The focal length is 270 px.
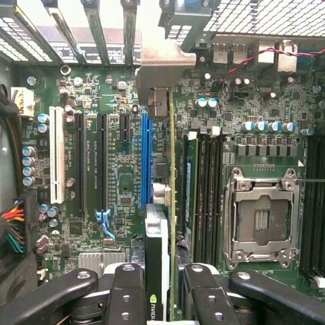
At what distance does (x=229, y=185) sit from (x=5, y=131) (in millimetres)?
211

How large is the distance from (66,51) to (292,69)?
188 mm

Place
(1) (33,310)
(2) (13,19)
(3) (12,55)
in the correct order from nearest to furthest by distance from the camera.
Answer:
(1) (33,310) < (2) (13,19) < (3) (12,55)

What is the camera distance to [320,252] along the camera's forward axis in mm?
279

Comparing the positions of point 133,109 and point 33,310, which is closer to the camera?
point 33,310

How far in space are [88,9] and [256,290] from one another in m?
0.15

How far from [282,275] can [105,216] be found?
0.19 m

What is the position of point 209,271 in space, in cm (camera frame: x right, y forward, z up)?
(1.9, 10.9, -4.4)

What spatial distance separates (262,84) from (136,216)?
17.6cm

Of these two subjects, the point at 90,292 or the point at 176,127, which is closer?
the point at 90,292

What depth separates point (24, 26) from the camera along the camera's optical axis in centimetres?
15.4

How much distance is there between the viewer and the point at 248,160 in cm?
26.5

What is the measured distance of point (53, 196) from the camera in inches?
9.17

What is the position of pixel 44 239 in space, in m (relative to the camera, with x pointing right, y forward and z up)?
(-0.111, 0.242, -0.073)

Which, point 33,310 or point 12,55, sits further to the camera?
point 12,55

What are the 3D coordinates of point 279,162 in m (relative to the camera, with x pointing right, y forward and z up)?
(0.115, 0.270, 0.000)

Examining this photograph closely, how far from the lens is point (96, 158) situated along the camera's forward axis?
24.7cm

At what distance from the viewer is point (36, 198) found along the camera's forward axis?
23.7 cm

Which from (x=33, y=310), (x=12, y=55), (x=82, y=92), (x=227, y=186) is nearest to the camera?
(x=33, y=310)

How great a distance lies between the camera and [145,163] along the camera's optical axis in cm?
24.9

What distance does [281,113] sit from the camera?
0.27 meters

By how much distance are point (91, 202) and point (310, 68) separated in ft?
0.81

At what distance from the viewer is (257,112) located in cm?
26.3
